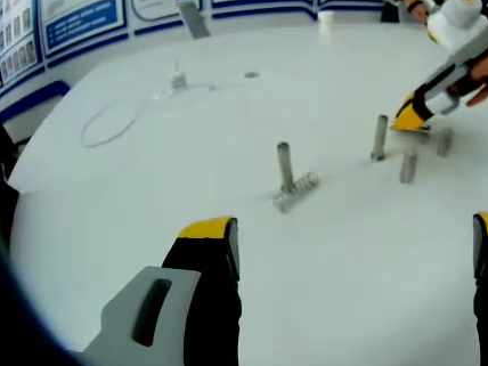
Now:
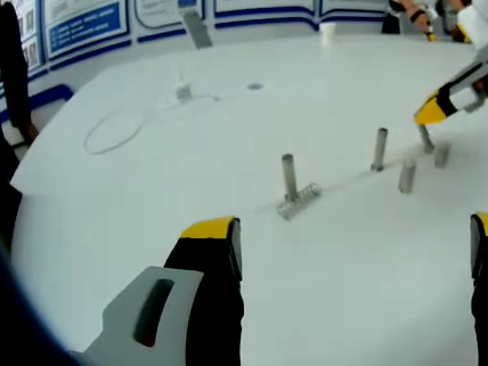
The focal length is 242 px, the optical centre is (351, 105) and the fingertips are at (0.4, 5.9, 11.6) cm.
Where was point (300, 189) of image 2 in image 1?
[297, 180]
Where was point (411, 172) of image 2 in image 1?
[412, 162]
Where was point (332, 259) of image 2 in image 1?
[331, 252]
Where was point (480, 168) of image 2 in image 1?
[483, 158]
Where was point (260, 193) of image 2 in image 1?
[256, 183]
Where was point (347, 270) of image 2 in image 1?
[346, 264]
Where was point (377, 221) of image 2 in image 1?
[378, 213]
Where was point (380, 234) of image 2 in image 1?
[380, 226]
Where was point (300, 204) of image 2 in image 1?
[297, 195]
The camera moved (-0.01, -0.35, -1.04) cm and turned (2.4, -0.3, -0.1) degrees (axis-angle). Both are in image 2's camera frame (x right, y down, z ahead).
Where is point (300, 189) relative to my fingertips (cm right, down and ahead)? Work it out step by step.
Match in image 1: (297, 180)
Lens distortion: small
Without the rotation = (297, 180) rotated by (-2.4, 0.3, 0.1) degrees = (297, 191)
Parallax in x = 297 - 300 = -3 px, too small to triangulate
Depth by eye ≈ 25.4 cm
Right of the camera ≈ -5.7 cm
Down from the camera ≈ 9.4 cm
Offset = (right, down, depth) - fingertips = (-5.7, 9.4, 25.4) - (0.4, 5.9, 11.6) = (-6.1, 3.5, 13.8) cm
Between the fingers? no
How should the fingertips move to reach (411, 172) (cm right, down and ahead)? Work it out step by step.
Match in image 1: (412, 162)
Lens distortion: small
Without the rotation = (412, 162) rotated by (-2.4, 0.3, 0.1) degrees = (414, 173)
Parallax in x = 414 - 411 = 3 px, too small to triangulate
Depth by eye ≈ 28.0 cm
Right of the camera ≈ 7.2 cm
Down from the camera ≈ 8.2 cm
Offset = (right, down, depth) - fingertips = (7.2, 8.2, 28.0) - (0.4, 5.9, 11.6) = (6.8, 2.3, 16.4) cm
Between the fingers? no
